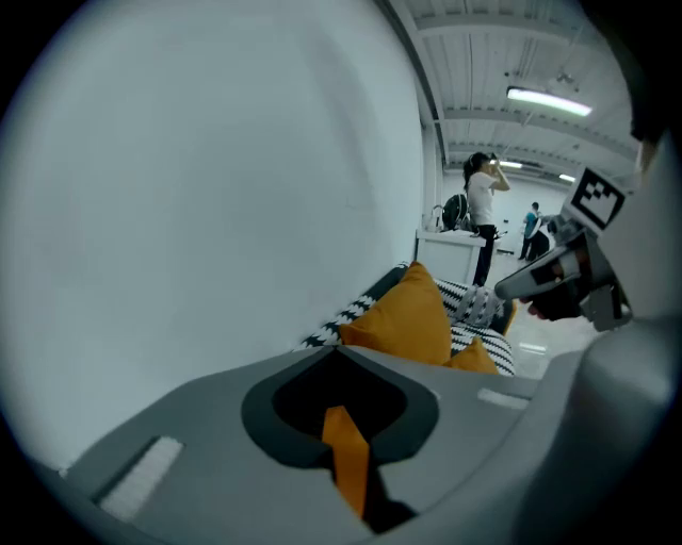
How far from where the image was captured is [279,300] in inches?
11.20

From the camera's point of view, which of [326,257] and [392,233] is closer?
[326,257]

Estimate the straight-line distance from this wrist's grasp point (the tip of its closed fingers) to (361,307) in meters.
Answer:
0.375

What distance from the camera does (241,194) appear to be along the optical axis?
0.645 feet

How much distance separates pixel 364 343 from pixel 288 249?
0.224 metres

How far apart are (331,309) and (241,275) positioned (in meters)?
0.258

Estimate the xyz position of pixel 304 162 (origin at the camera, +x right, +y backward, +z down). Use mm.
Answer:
(-67, -269, -210)

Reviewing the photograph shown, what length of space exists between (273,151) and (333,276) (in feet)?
0.969

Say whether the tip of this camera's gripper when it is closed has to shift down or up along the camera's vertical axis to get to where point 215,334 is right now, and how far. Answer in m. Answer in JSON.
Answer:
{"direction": "down", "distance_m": 0.041}

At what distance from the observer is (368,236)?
1.719 ft

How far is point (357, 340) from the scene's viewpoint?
287mm

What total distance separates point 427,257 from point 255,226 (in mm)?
1281

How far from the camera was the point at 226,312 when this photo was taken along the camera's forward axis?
0.680ft

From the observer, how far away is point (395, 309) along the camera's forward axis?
361 mm

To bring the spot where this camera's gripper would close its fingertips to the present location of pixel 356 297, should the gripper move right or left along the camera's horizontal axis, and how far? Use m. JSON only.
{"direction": "right", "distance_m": 0.049}

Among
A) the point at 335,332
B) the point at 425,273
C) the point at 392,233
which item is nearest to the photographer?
the point at 335,332

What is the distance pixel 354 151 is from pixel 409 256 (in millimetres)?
891

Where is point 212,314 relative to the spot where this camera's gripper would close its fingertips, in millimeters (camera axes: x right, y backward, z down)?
(-188, -80, 8)

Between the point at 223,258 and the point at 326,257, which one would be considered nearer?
the point at 223,258

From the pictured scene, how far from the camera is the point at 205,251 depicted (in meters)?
0.173

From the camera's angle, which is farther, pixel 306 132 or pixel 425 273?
pixel 425 273

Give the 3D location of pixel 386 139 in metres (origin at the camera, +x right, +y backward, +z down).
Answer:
(0.190, -0.528, -0.534)

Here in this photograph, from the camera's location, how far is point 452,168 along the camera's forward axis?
3.770m

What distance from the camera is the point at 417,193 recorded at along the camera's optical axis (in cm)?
105.6

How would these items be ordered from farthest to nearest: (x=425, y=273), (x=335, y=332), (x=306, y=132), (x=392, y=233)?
(x=392, y=233), (x=425, y=273), (x=335, y=332), (x=306, y=132)

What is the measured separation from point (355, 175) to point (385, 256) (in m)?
0.375

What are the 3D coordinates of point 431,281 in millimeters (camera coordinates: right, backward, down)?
(345, -555, 38)
